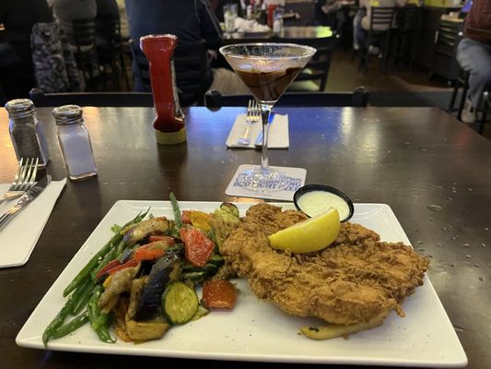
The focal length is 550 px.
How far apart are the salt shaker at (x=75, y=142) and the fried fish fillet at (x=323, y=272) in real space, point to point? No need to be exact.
14 inches

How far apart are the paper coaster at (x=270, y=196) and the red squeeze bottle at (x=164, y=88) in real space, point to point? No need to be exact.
10 inches

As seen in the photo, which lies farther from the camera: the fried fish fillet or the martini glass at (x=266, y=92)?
the martini glass

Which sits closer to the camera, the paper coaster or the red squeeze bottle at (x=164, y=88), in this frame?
the paper coaster

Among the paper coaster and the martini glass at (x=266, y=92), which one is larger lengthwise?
the martini glass

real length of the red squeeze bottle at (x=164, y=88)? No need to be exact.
6 inches

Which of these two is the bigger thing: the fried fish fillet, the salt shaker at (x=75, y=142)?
the fried fish fillet

